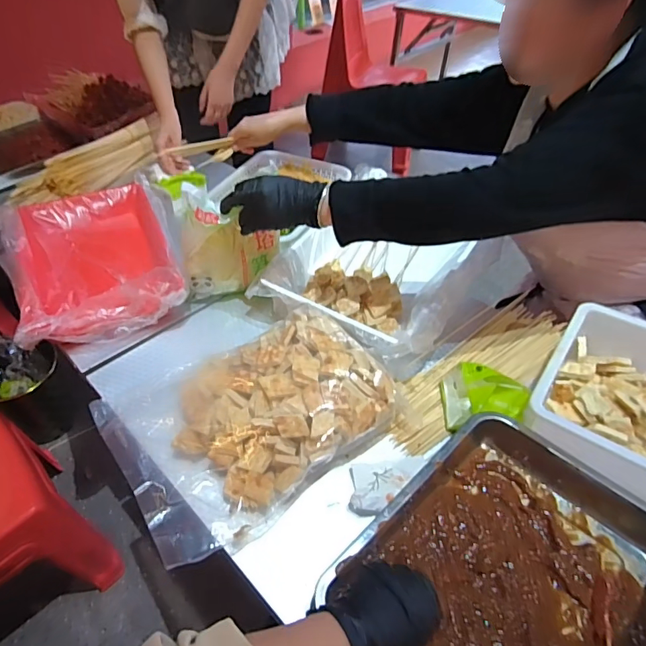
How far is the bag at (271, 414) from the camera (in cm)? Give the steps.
Edges: (183, 457), (342, 330)
True size ≈ 27.4 cm
Size in pixels = √((342 - 183)² + (457 - 330)²) = 203 px
Focal length ≈ 460 px
Distance = focal length · true size / size in pixels = 460 · 27.4 / 203 = 62.1 cm
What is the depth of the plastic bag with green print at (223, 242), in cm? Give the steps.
Edges: (193, 185), (194, 299)
True size ≈ 18.9 cm
Size in pixels = √((194 - 193)² + (299 - 185)²) = 114 px
Distance = focal length · true size / size in pixels = 460 · 18.9 / 114 = 76.3 cm
